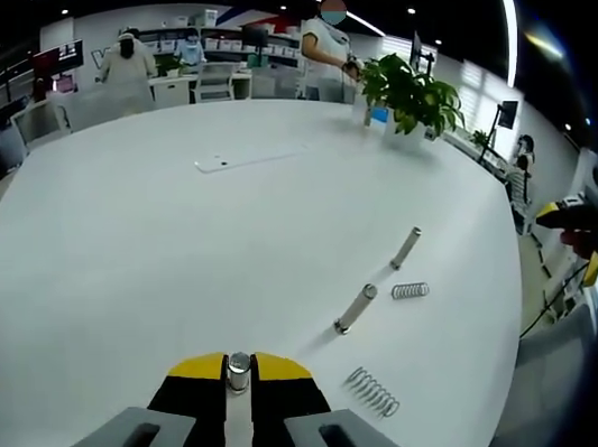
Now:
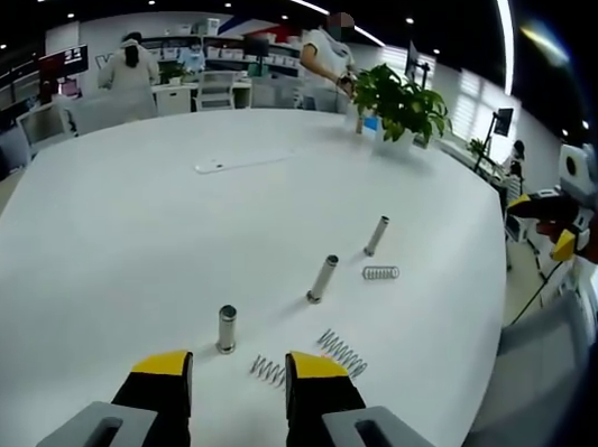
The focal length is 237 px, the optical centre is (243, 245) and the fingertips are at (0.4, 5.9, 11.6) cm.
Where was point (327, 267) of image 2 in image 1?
[362, 298]
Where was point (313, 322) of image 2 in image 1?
[342, 357]
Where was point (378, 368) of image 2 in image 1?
[409, 404]
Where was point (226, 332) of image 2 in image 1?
[235, 379]
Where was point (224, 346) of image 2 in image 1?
[236, 387]
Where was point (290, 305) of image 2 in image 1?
[315, 336]
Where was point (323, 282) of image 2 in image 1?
[356, 315]
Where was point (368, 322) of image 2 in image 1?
[399, 352]
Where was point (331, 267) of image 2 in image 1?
[367, 299]
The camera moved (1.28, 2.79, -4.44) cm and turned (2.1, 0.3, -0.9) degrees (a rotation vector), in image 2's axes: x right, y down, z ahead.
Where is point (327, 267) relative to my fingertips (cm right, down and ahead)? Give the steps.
Match in image 1: (362, 298)
Lens distortion: too large to triangulate
Depth by eye ≈ 20.0 cm
Right of the camera ≈ 7.4 cm
Down from the camera ≈ 1.9 cm
From the fingertips = (right, down, depth) - fingertips = (7.4, 1.9, 20.0) - (0.4, 5.9, 11.6) = (7.0, -4.0, 8.4) cm
Would closing now pinch that exact spot? no
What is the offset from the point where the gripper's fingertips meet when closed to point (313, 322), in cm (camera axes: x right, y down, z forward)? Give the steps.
Match in image 1: (342, 357)
Lens distortion: too large to triangulate
Depth by eye ≈ 21.5 cm
Right of the camera ≈ 6.8 cm
Down from the camera ≈ 7.4 cm
From the fingertips = (right, down, depth) - fingertips = (6.8, 7.4, 21.5) - (0.4, 5.9, 11.6) = (6.4, 1.5, 9.9) cm
Would closing now pinch that exact spot? no
